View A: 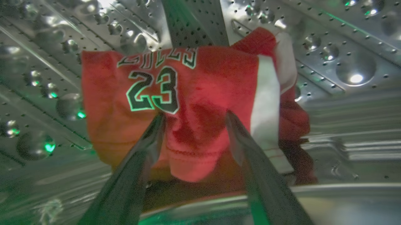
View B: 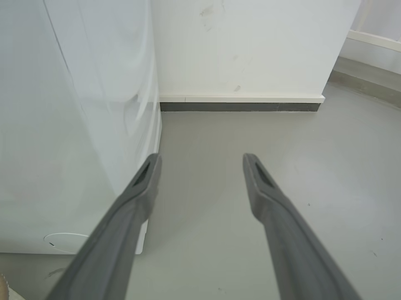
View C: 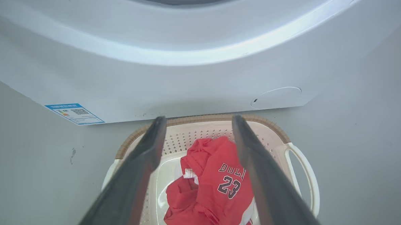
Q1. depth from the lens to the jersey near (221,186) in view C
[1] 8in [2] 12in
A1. [2] 12in

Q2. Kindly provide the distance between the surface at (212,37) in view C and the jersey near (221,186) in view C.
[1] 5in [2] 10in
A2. [2] 10in

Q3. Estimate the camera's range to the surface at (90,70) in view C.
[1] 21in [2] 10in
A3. [2] 10in

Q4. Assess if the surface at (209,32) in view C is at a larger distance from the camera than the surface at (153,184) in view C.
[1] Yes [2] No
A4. [2] No

